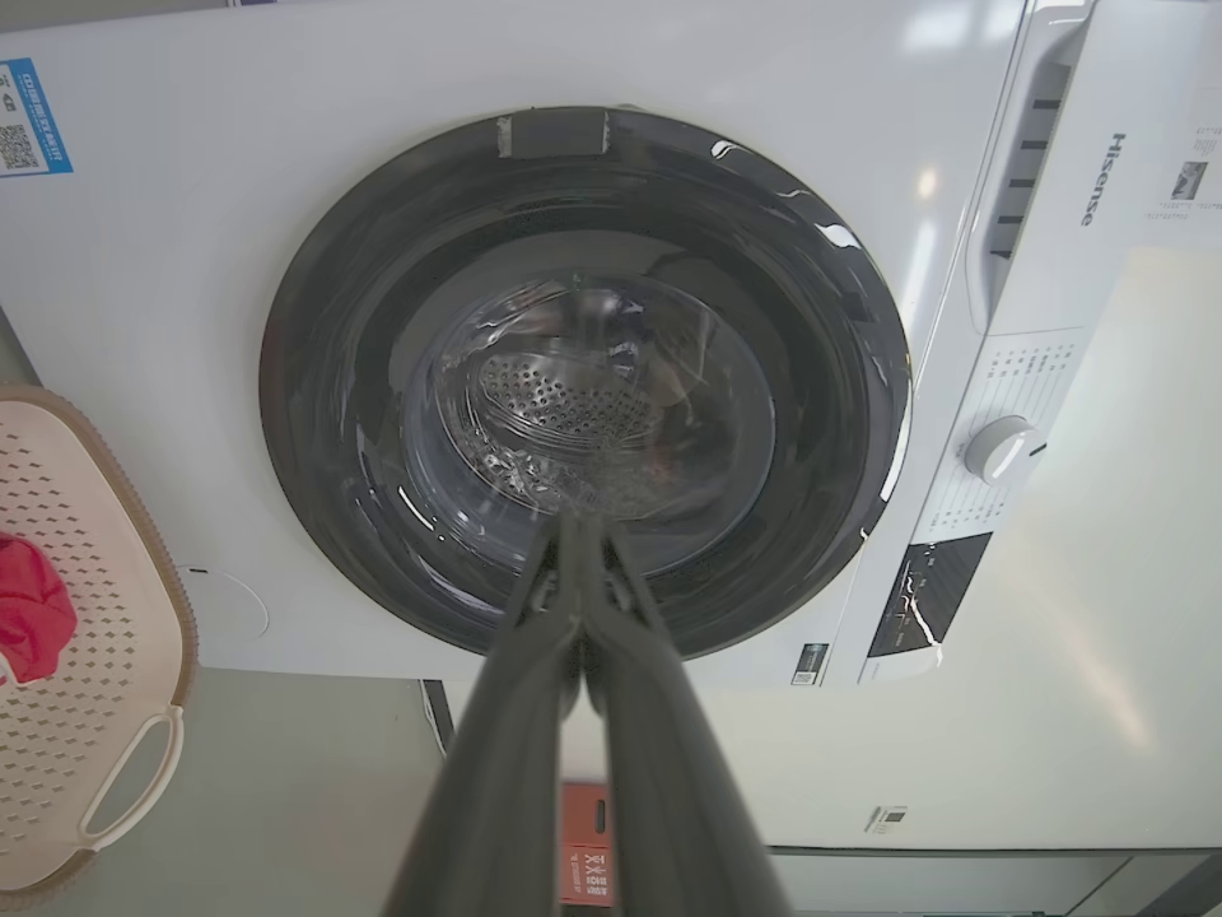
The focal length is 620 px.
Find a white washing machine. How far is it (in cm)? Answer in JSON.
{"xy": [456, 269], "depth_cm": 41.2}
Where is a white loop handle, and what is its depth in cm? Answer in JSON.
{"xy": [94, 842], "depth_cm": 40.6}
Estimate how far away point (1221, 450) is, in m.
0.712
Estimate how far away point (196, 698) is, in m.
0.705
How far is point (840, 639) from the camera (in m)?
0.595
